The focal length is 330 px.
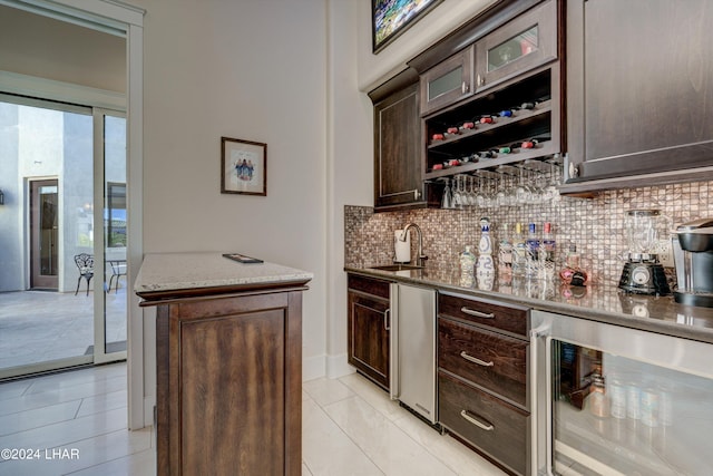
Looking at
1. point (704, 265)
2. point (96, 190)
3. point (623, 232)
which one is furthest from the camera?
point (96, 190)

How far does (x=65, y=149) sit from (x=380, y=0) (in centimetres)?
311

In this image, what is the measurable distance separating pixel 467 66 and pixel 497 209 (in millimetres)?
933

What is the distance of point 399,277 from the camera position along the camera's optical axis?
2193mm

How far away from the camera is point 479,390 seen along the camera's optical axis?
65.5 inches

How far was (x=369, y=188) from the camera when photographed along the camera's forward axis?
2.97 m

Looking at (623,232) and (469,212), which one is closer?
(623,232)

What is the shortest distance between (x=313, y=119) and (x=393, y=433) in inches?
93.3

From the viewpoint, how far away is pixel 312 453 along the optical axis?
5.88 feet

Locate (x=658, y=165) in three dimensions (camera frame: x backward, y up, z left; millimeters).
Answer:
(-1293, 280, -1170)

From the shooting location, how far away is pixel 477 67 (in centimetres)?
194

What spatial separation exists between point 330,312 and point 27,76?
3171 millimetres

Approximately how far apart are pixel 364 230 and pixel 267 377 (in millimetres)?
1886

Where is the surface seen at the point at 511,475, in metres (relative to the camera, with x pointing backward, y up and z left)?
(-1.55, -1.10, -0.72)

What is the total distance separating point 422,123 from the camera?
2.36 meters

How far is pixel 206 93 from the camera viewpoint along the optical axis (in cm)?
235

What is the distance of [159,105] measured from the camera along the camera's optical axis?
2.18 meters

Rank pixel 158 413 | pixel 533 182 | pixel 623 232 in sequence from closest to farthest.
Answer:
pixel 158 413 → pixel 623 232 → pixel 533 182

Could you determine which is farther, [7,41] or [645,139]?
[7,41]

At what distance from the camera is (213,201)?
237 centimetres

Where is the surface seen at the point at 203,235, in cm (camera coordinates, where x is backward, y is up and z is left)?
(-233, 2, 107)

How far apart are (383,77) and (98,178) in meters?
2.64

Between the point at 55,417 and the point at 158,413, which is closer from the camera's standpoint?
the point at 158,413
